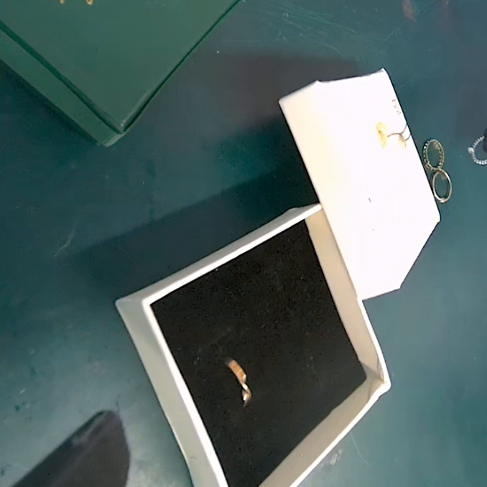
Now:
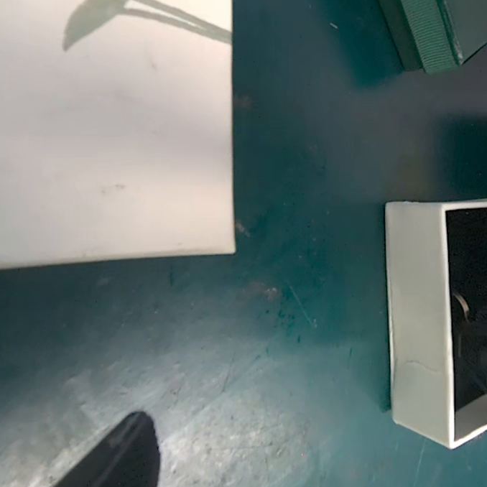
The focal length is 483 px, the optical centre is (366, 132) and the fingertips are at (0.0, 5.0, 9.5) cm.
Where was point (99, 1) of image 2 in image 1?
out of view
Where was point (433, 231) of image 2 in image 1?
[149, 326]
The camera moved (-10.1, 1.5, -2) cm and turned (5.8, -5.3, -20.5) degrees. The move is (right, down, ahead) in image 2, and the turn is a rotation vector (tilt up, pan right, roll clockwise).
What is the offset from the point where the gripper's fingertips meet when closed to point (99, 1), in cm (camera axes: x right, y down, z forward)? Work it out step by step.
Match in image 1: out of view, so can't triangulate
Estimated depth ≈ 11.4 cm
Right of the camera ≈ -6.3 cm
Down from the camera ≈ -2.9 cm
From the fingertips = (right, down, depth) - fingertips = (-6.3, -2.9, 11.4) - (0.0, 5.0, 9.5) = (-6.3, -7.9, 1.9) cm
Is that point where the fingertips would close? no
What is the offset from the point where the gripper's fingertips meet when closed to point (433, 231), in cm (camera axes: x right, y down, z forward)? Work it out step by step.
Match in image 1: (149, 326)
Lens distortion: small
Corrected for the turn = (149, 326) rotated by (-5.8, 5.3, 20.5) degrees = (131, 293)
Parallax in x = 131 - 433 = -302 px
Pixels from centre = 131 - 366 = -235 px
Depth = (focal length · move right - pixels from centre · move ahead) / parallax = (483 · (-10.1) - (-235) · (-2)) / (-302) = (-4878.3 - 470) / (-302) = -5348.3 / (-302) = 17.7 cm
Right of the camera ≈ 2.5 cm
Down from the camera ≈ 3.4 cm
From the fingertips = (right, down, depth) - fingertips = (2.5, 3.4, 17.7) - (0.0, 5.0, 9.5) = (2.5, -1.6, 8.2) cm
Is that point where the fingertips would close? no
